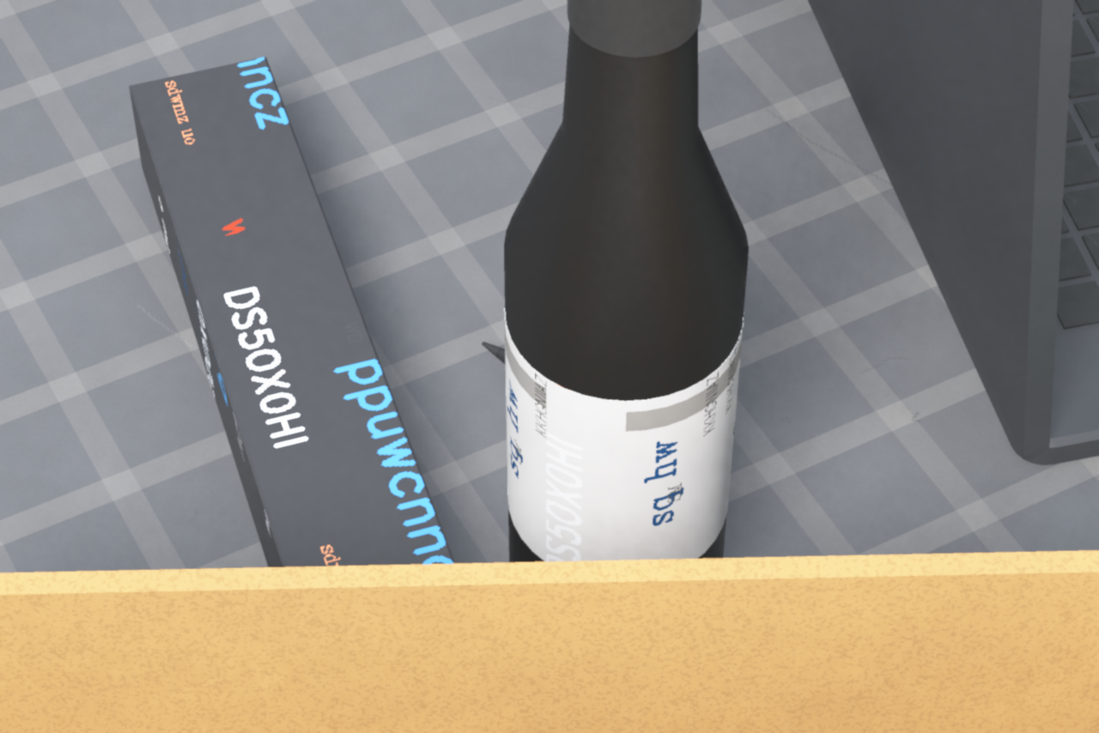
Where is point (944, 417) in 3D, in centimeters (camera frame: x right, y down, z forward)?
(11.8, 1.5, 79.5)

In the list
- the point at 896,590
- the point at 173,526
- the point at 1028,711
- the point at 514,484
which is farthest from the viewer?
the point at 173,526

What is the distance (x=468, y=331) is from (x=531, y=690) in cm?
20.1

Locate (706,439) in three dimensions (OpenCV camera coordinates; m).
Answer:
(0.040, 0.019, 0.673)

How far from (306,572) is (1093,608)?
0.183m

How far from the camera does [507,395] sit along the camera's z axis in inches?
26.93

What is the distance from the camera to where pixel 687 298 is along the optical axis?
63.0cm

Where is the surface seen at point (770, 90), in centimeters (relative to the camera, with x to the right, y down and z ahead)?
(7.4, -9.2, 88.9)

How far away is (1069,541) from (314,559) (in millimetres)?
219

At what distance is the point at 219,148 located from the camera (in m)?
0.817

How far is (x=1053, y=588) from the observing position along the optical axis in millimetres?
613

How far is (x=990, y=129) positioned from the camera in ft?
2.349

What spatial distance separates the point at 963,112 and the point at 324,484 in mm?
205

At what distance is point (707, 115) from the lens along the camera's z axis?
0.881 m

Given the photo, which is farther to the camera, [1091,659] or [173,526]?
[173,526]

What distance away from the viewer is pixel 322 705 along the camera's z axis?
641 millimetres

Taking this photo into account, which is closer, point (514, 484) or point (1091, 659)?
point (1091, 659)

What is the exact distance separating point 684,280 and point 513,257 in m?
0.044

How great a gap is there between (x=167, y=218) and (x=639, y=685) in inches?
9.93

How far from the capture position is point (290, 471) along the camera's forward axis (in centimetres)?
73.3

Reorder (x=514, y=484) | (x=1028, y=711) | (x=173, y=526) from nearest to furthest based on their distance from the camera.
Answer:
1. (x=1028, y=711)
2. (x=514, y=484)
3. (x=173, y=526)

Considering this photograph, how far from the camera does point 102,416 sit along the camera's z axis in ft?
2.609
